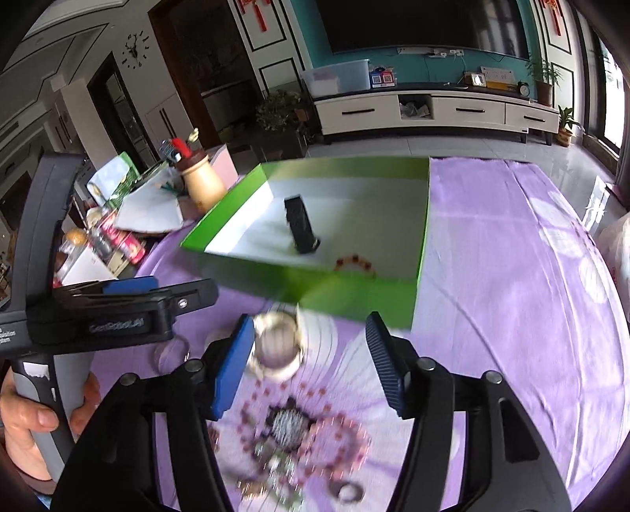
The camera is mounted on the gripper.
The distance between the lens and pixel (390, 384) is 8 centimetres.
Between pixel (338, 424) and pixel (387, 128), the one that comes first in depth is pixel (338, 424).
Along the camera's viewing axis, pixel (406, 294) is 16 centimetres out.
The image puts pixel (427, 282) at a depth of 23 centimetres.
